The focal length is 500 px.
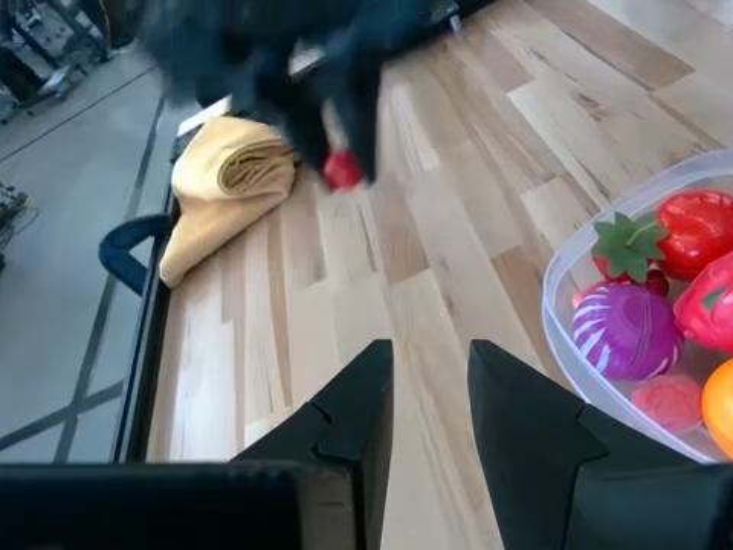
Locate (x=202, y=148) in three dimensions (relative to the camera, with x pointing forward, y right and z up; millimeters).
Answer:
(609, -197, 152)

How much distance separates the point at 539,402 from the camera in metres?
0.073

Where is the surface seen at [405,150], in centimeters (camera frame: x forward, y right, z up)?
(50.2, 4.0, 12.6)

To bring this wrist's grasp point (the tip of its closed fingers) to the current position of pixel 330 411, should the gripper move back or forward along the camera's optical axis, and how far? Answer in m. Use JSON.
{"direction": "back", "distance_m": 0.037}

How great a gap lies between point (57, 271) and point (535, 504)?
10.913 ft

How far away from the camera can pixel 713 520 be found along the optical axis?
36 mm

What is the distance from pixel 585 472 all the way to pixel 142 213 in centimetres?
306.3

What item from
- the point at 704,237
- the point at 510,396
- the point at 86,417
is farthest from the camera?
the point at 86,417

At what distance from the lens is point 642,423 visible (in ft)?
0.720

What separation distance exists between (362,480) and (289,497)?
0.029 m

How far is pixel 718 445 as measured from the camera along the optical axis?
202 millimetres

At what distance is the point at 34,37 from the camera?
186.41 inches

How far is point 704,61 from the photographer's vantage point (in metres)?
0.384

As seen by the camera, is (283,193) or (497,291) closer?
(497,291)

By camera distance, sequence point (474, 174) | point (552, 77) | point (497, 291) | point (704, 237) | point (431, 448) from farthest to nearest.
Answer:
point (552, 77) → point (474, 174) → point (497, 291) → point (431, 448) → point (704, 237)

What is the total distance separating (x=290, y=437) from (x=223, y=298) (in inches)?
17.46

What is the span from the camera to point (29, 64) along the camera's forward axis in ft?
15.555

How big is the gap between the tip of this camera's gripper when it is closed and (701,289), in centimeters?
17.7

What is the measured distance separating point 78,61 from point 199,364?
573.7cm

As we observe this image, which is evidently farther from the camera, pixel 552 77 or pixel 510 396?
pixel 552 77

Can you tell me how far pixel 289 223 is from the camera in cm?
51.7

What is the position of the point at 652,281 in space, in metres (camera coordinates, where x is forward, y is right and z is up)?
(0.250, 0.150, -0.004)

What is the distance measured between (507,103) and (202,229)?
0.340 metres

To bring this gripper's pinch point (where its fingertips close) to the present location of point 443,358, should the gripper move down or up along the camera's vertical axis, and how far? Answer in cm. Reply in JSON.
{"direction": "down", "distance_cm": 3.6}

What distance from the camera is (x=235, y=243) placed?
540mm

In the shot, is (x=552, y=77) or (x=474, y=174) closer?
(x=474, y=174)

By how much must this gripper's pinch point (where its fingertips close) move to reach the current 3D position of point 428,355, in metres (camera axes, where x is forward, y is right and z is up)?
(0.229, 0.026, -0.035)
